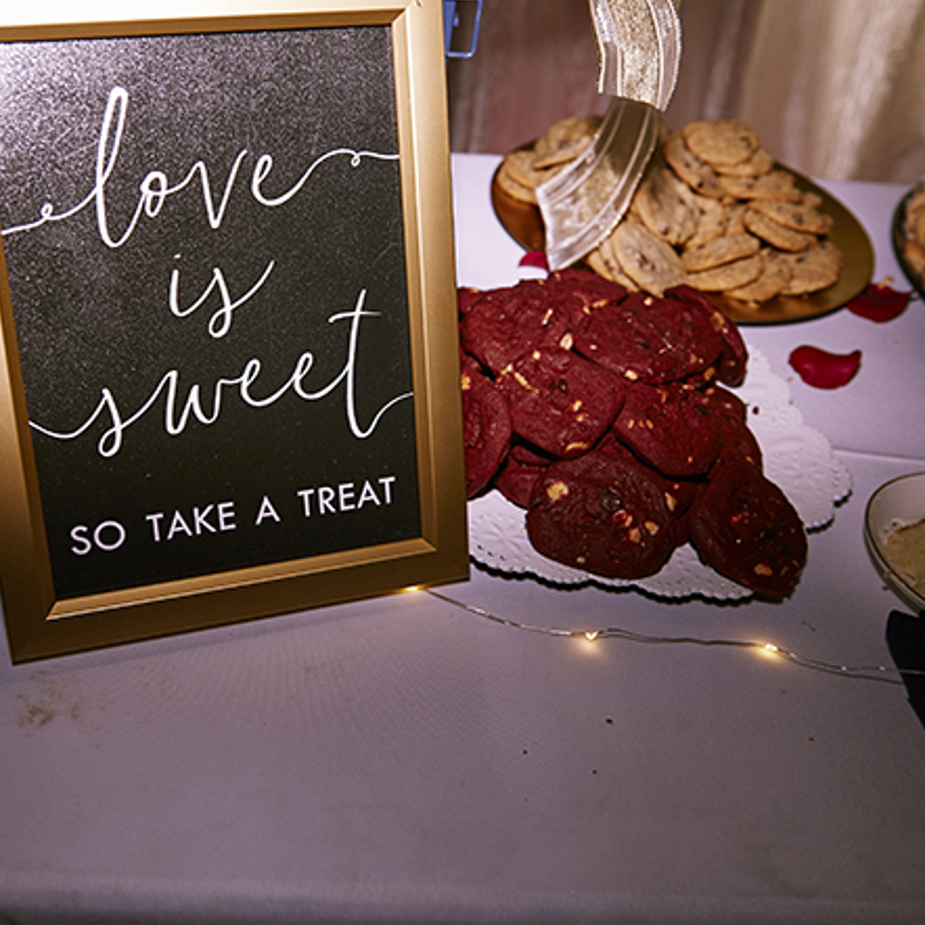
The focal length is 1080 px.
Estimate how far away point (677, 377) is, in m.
0.619
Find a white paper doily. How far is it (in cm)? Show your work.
Pixel: (683, 568)
Opposite edges: (490, 568), (833, 450)
Apparent size = √((833 − 490)² + (568 − 450)²) = 363 px
True size ≈ 20.9 cm
Distance from the camera = focal length × true size ÷ apparent size = 1080 × 20.9 ÷ 363 = 62.2 cm
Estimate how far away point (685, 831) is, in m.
0.499
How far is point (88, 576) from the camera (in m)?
0.536
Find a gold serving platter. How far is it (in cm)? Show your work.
Pixel: (735, 310)
Opposite edges: (501, 222), (869, 277)
Apparent size = √((869 − 501)² + (277 − 222)²) = 372 px
True size ≈ 28.7 cm
Distance from the camera = focal length × true size ÷ apparent size = 1080 × 28.7 ÷ 372 = 83.3 cm
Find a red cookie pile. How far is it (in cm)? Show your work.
Pixel: (622, 432)
Opposite edges: (463, 294), (798, 578)
Apparent size = √((798 − 463)² + (578 − 294)²) = 439 px
True size ≈ 24.5 cm
Distance from the camera = focal length × true size ÷ apparent size = 1080 × 24.5 ÷ 439 = 60.3 cm
